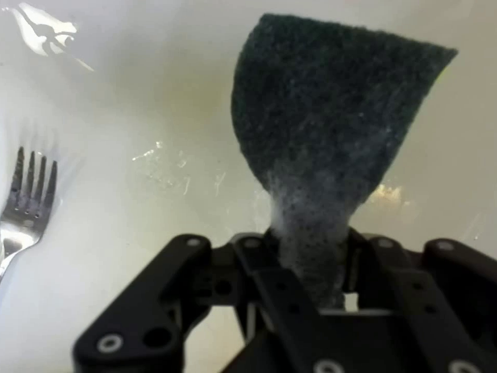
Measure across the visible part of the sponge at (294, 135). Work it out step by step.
Actual span ~ 5.7 cm
Edge pixels: (231, 107), (383, 176)
Apparent span = sqrt((383 - 231)**2 + (176 - 107)**2) = 167 px
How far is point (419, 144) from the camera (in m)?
0.253
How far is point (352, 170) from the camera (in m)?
0.126
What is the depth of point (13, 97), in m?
0.222
